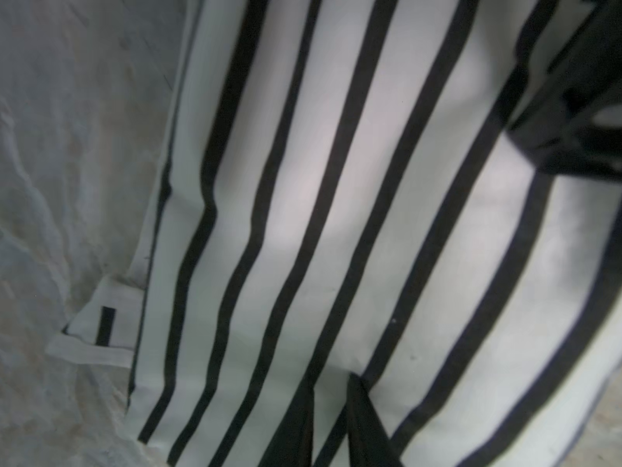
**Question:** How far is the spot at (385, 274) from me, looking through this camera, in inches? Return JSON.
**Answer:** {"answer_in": 3.3}

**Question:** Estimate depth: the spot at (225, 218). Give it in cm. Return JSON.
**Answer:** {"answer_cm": 9.6}

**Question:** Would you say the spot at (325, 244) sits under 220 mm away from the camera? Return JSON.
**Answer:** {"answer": true}

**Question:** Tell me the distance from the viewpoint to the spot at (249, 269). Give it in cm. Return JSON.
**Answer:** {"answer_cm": 9.8}

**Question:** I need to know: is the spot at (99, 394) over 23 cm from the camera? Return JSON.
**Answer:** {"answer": false}

